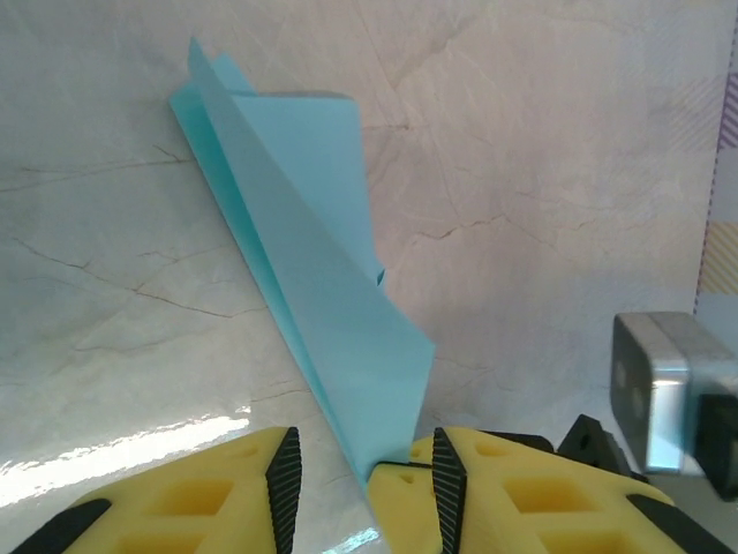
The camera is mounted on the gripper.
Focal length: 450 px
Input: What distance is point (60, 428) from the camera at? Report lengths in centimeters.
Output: 12.1 centimeters
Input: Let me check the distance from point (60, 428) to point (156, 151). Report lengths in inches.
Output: 3.2 inches
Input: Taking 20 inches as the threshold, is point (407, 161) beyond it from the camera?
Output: No
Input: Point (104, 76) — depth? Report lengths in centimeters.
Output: 11.7 centimeters
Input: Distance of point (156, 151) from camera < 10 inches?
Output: Yes
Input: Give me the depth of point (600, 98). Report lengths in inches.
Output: 11.8 inches
